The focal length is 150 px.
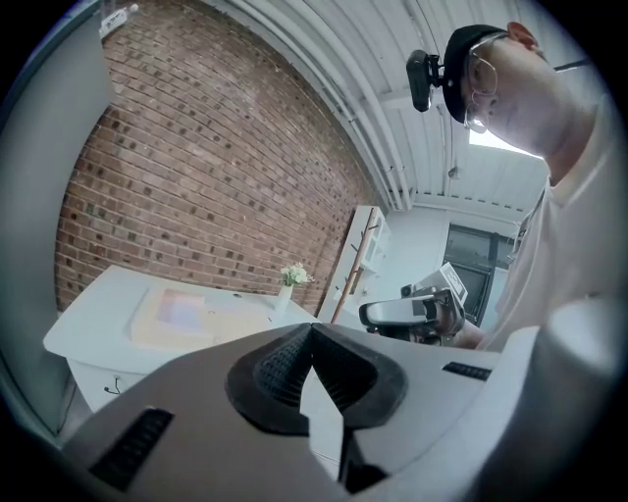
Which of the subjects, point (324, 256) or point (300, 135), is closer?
point (300, 135)

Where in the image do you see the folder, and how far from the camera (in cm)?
[236,312], 66.6 cm

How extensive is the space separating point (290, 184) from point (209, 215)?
2.035 ft

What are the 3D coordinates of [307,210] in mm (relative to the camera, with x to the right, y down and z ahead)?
(-35, -356, 1249)

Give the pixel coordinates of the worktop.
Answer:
[83,328]

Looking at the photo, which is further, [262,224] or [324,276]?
[324,276]

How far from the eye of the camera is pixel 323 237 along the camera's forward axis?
147.7cm

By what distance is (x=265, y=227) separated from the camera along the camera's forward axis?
1006mm

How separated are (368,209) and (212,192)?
1.516 metres

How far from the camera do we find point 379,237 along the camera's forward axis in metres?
1.722

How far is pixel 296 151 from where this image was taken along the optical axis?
1.025m

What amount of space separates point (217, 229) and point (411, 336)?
952 millimetres

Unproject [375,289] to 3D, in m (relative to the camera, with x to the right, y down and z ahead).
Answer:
(0.938, 0.568, 2.048)

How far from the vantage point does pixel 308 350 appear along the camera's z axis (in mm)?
97

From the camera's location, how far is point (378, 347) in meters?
0.067

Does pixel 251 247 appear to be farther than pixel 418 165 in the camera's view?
No

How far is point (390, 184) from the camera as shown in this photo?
6.854 ft

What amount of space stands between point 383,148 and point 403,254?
5.492 feet

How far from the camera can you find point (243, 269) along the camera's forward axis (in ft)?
3.128
